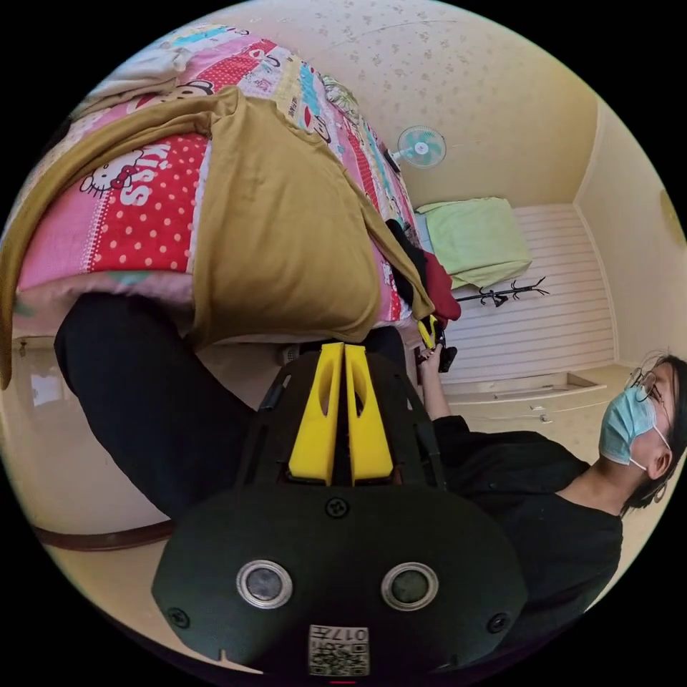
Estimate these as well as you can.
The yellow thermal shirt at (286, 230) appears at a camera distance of 0.27 m.
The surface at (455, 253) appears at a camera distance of 1.94 m.
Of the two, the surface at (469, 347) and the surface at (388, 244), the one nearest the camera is the surface at (388, 244).
